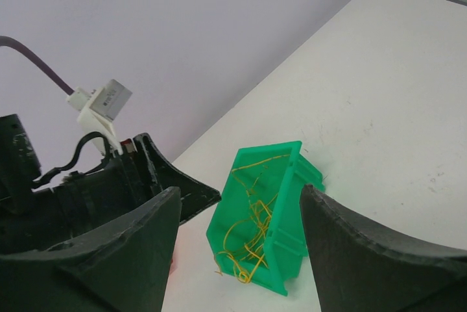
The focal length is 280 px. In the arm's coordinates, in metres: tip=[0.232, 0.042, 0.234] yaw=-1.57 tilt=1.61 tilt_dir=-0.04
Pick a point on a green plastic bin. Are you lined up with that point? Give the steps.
Green plastic bin: at (290, 172)
Going straight down, the gripper lands at: (396, 293)
Offset right in the picture: about -0.052 m
Offset up in the picture: about 0.134 m
Picture right, in the arm's axes = (cos(yaw), sin(yaw)) = (cos(-1.57), sin(-1.57)) = (0.001, -1.000)
Picture up, in the arm's axes = (-sin(yaw), cos(yaw)) = (1.000, 0.001)
Move = offset right * picture right + offset up * picture up = -0.052 * (0.001, -1.000) + 0.134 * (1.000, 0.001) = (0.134, 0.052) m
Goal = tip + move = (0.232, 0.042) + (0.134, 0.052) = (0.366, 0.094) m
Length of the move = sqrt(0.134^2 + 0.052^2) = 0.144 m
Lined up (within 0.02 m)? 0.144 >= 0.02, so no
